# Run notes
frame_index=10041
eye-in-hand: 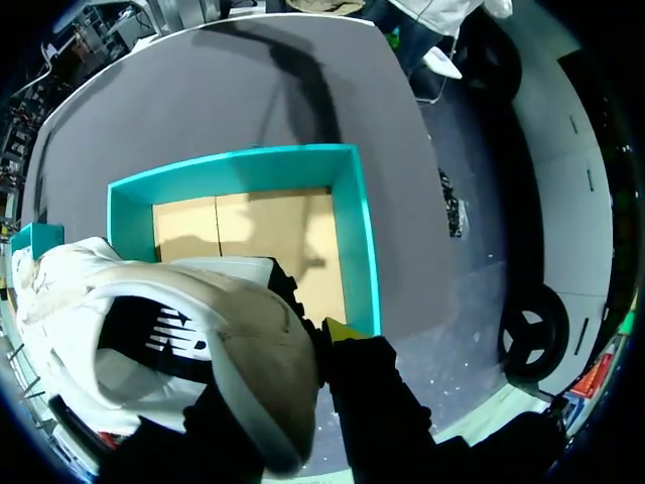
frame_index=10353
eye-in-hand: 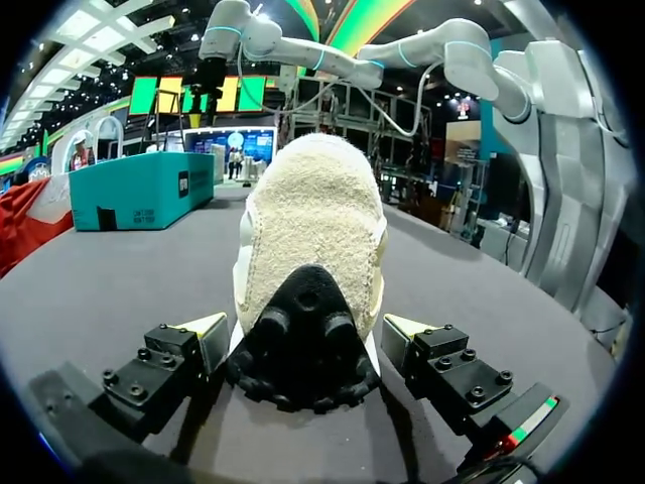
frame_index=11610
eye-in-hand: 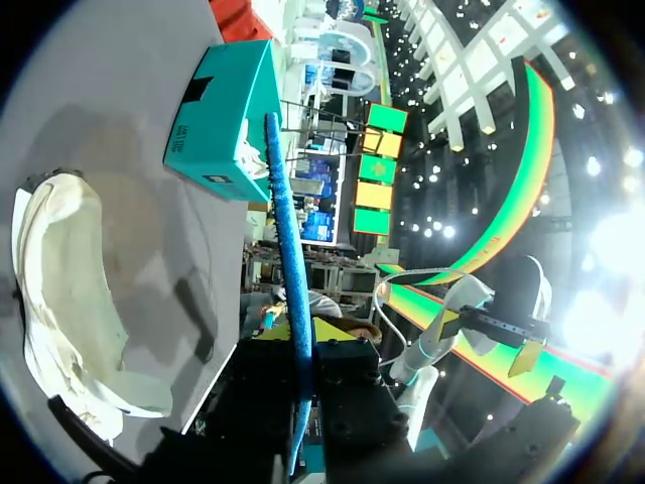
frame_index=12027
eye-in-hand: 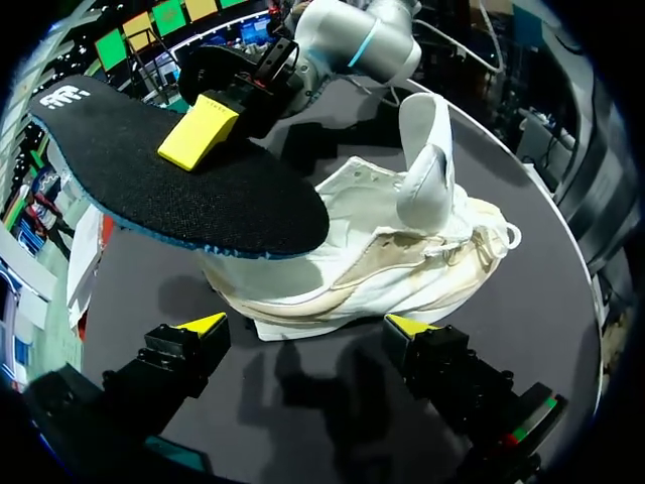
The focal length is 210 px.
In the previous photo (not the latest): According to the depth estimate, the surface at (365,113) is 5.83 m from the camera.
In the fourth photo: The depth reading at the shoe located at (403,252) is 0.11 m.
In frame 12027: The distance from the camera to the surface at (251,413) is 0.15 m.
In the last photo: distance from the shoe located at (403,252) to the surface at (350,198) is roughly 0.06 m
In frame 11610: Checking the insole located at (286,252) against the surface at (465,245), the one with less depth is the insole located at (286,252).
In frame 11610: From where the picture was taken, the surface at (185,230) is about 0.40 m away.
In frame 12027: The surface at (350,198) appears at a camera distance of 0.15 m.
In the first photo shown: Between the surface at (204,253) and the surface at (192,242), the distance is 0.03 m.
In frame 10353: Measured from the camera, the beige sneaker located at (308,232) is 0.07 m away.
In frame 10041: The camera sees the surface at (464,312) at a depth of 1.38 m.
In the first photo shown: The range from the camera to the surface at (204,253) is 0.35 m.
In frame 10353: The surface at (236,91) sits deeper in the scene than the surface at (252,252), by 4.48 m.
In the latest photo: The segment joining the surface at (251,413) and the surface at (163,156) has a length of 0.22 m.
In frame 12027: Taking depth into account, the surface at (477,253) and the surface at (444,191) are 0.10 m apart.
